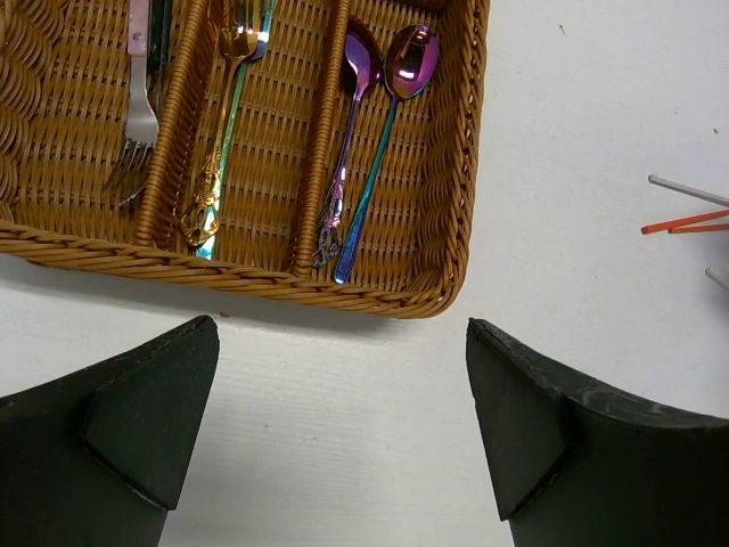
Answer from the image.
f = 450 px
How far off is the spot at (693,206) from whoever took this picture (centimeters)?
44.0

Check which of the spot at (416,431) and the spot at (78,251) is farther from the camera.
spot at (416,431)

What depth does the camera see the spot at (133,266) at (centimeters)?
23.3

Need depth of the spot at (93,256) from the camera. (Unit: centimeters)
22.8

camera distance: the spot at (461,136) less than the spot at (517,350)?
No.

